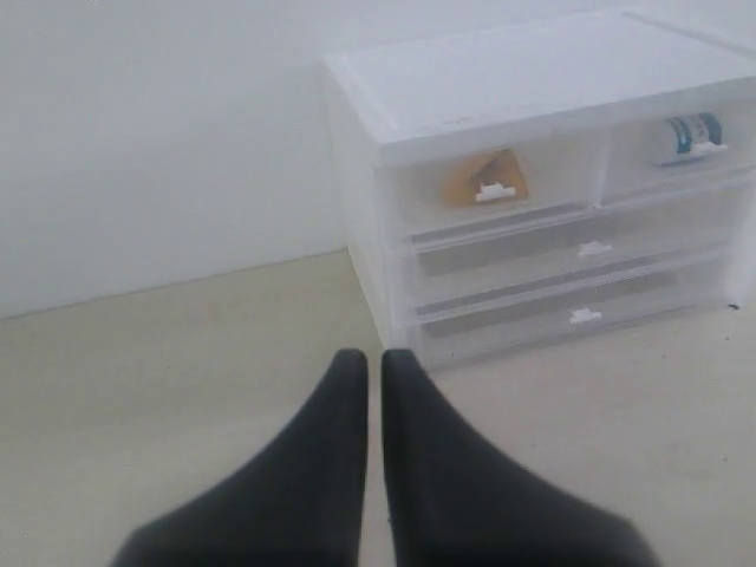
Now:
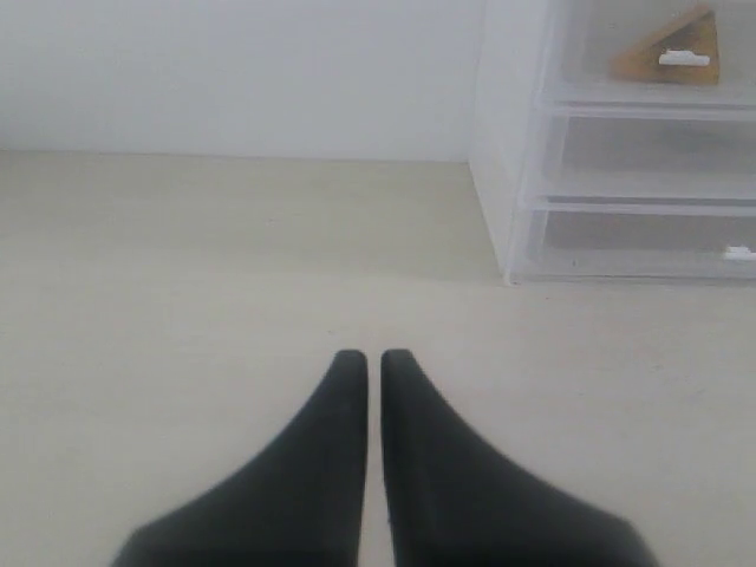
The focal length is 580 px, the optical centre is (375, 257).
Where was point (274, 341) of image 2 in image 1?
hidden
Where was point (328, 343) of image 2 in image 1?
hidden
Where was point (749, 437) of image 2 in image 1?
[614, 501]
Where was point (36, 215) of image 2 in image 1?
out of view
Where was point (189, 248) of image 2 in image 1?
[94, 425]
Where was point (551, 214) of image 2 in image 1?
[422, 325]
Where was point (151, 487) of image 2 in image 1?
out of view
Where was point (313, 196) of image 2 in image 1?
[207, 326]
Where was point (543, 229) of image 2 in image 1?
[419, 336]
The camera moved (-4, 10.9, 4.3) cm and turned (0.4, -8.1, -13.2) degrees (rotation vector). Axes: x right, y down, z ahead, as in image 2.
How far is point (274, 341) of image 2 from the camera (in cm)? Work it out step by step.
Match in image 1: hidden, so can't triangulate
Depth by eye: about 41.0 cm
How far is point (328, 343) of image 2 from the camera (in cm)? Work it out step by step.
Match in image 1: hidden, so can't triangulate
Depth by eye: about 41.0 cm
